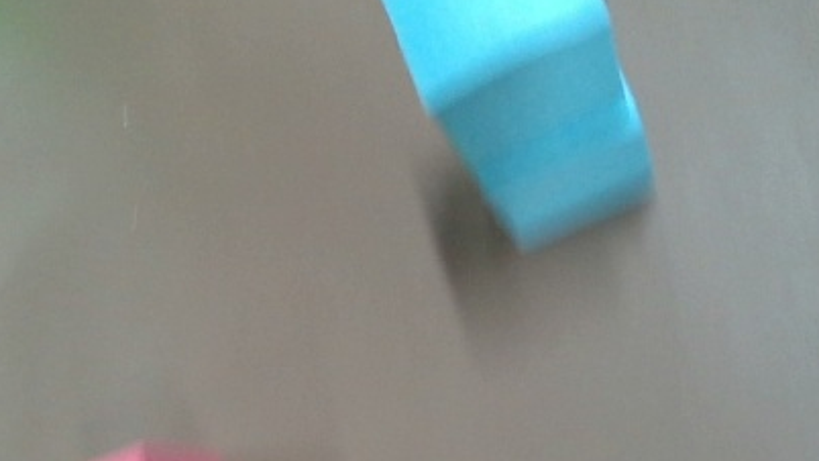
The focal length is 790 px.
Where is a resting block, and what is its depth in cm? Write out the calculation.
Position in the image: (496, 11)
Endpoints: (428, 109), (610, 18)
Size in the image = √((610 − 428)² + (109 − 18)²) = 203 px
Real size ≈ 6.1 cm
Distance from the camera = focal length × real size / size in the image = 790 × 6.1 / 203 = 23.7 cm
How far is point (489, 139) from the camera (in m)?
0.276
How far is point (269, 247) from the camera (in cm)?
40.0
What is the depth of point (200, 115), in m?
0.439
